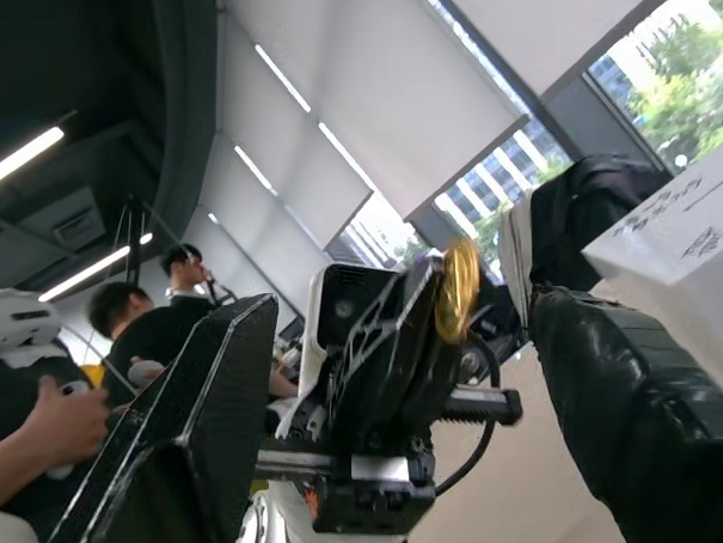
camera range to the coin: 0.091 m
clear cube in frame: no
